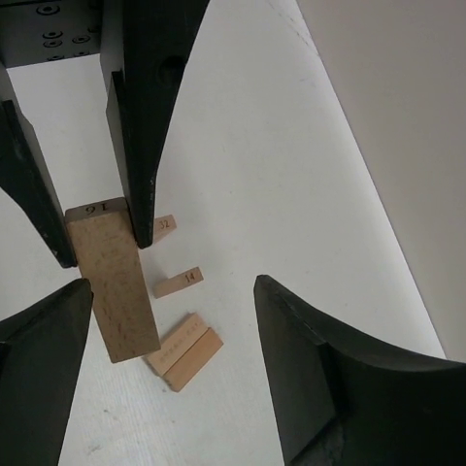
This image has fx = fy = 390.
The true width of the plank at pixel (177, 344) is 2.5 centimetres.
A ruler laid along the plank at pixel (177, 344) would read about 7.4 centimetres.
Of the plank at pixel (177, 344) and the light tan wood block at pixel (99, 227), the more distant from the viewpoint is the plank.
